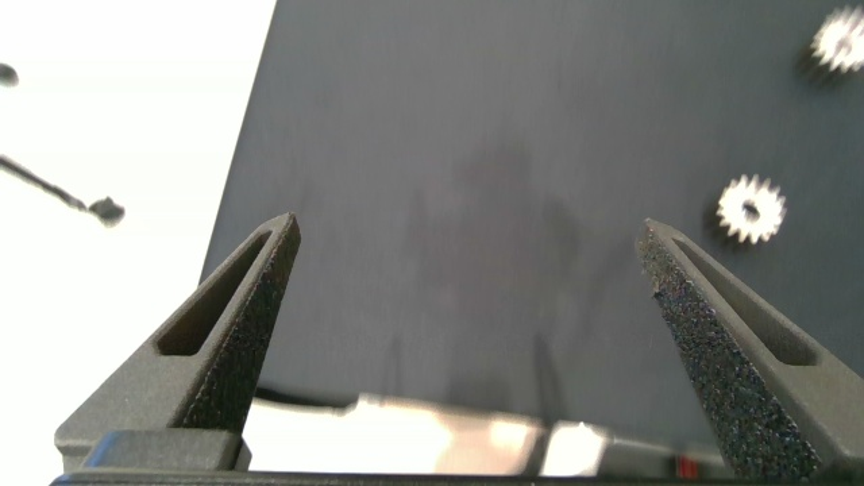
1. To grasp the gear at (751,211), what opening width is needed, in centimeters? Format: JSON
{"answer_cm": 4.4}
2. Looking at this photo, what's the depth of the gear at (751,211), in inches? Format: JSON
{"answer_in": 12.2}
